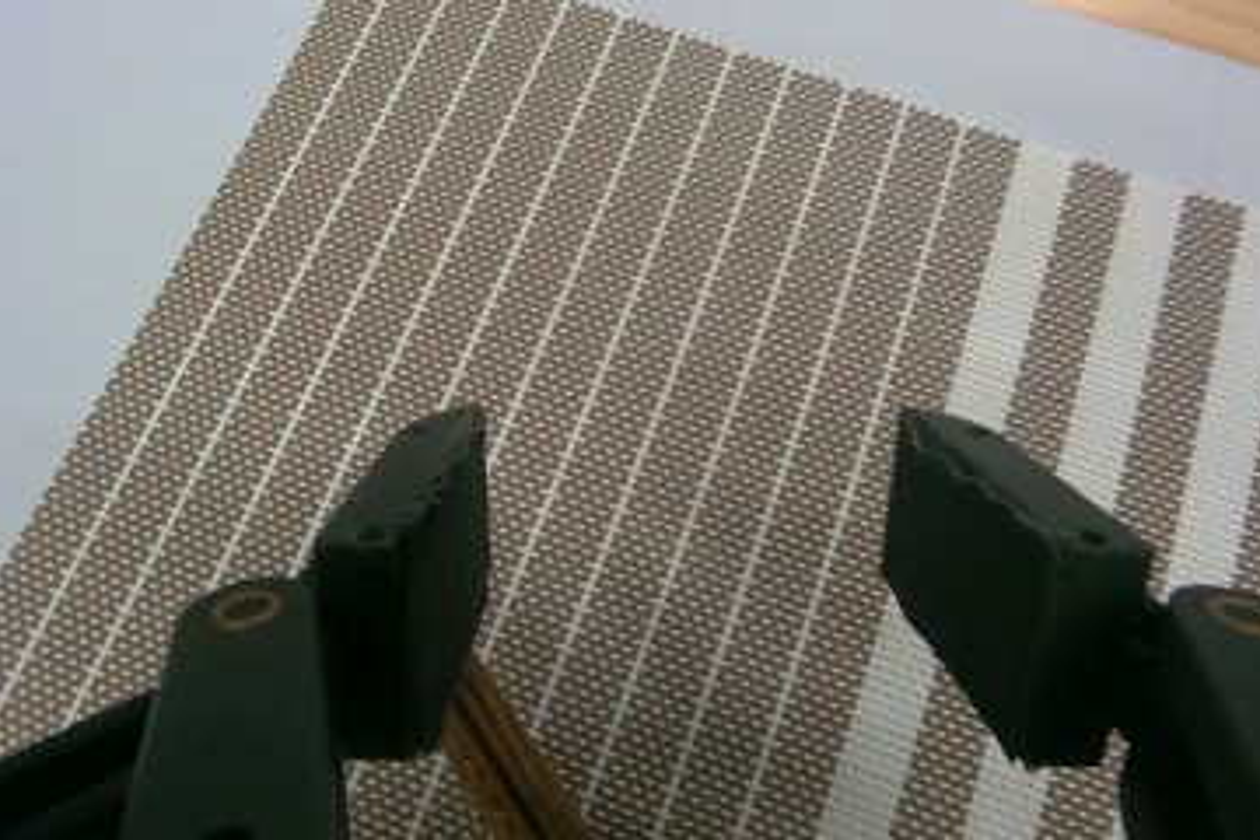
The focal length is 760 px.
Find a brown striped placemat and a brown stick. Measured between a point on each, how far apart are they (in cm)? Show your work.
Brown striped placemat: at (568, 218), depth ≈ 15.3 cm
Brown stick: at (512, 782), depth ≈ 9.5 cm
Difference in the image plane ≈ 8.6 cm
Depth difference = 15.3 - 9.5 = 5.8 cm
Total distance = √(difference in the image plane² + depth difference²) = √(8.6² + 5.8²) = 10.4 cm
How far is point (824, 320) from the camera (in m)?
0.148
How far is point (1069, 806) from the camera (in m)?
0.127
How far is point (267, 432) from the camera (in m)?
0.143
